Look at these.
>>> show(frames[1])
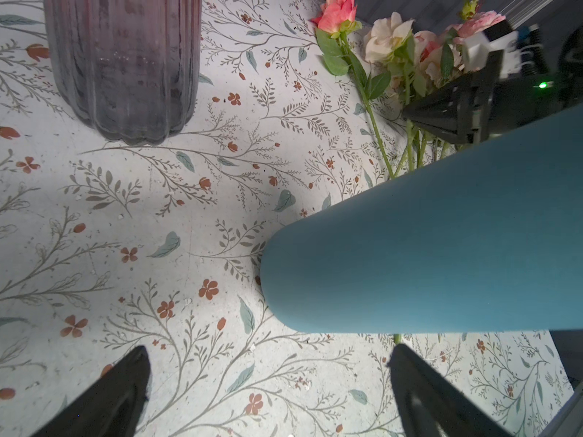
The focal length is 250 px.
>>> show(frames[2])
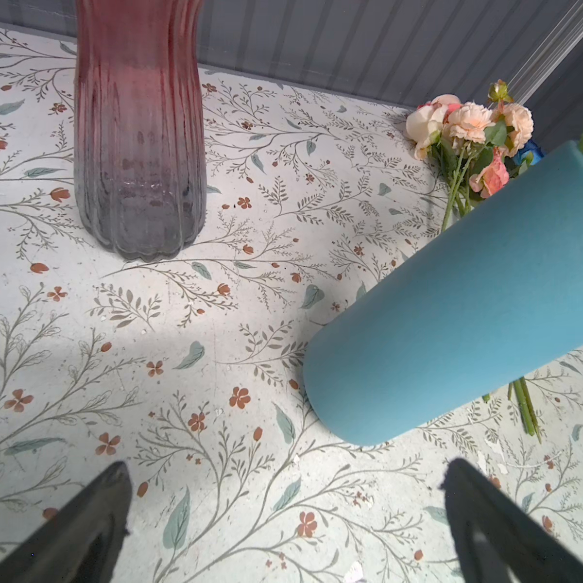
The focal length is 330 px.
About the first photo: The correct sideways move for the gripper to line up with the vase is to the left.
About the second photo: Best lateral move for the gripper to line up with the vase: left.
